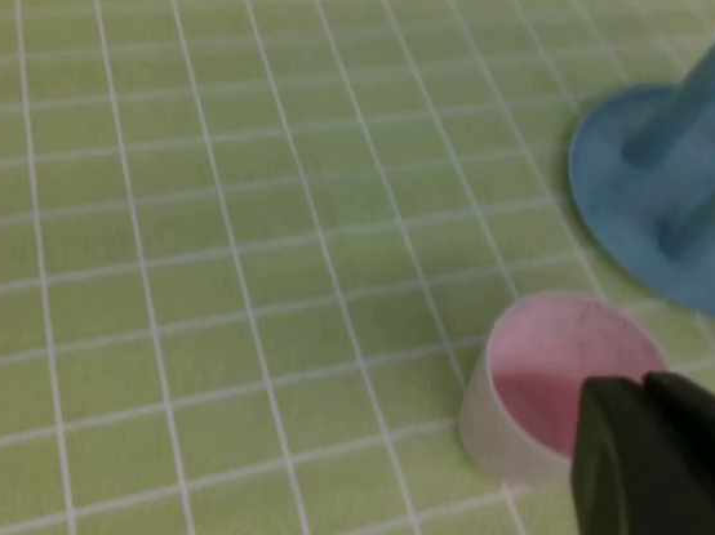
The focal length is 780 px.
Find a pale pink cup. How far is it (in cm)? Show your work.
Position in the image: (553, 340)
Opposite edges: (474, 461), (613, 308)
Size in the image = √((613 - 474)² + (461 - 308)²) = 207 px
True size ≈ 10.5 cm
Depth = focal length × true size / size in the image = 780 × 10.5 / 207 = 39.6 cm
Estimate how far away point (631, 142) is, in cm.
54.8
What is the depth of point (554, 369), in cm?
42.0
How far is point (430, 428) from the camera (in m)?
0.420
